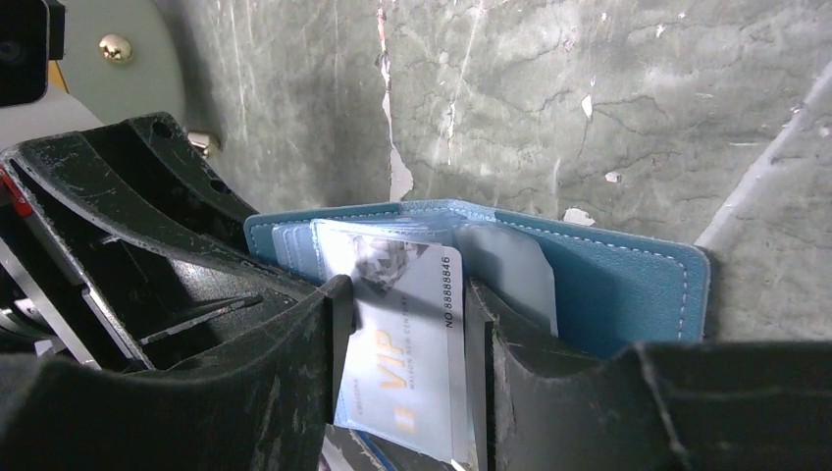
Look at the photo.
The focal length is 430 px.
Query: If this photo were cropped to just its left half, would most of the blue cover at (631,279) survive the crop?
A) no B) yes
Result: A
Query: If I flick the blue cover at (631,279) sideways toward whichever left-or-right border of the image is closest, does it go right or left?
A) right B) left
Result: A
